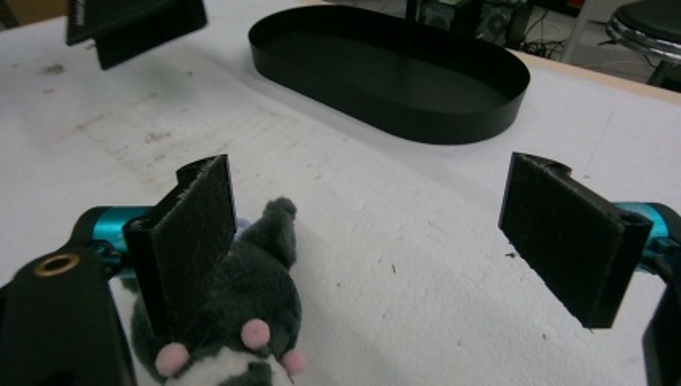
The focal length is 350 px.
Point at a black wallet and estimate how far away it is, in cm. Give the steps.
Position in the image: (114, 16)
Endpoints: (68, 34), (183, 34)
Apparent size = 183 - 68 = 115 px
True size: about 9.1 cm
Distance = focal length * true size / apparent size = 350 * 9.1 / 115 = 27.7 cm
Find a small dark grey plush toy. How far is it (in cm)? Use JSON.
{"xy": [235, 351], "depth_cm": 12.1}
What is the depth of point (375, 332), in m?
0.171
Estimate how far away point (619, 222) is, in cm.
6.6
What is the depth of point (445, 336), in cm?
16.9
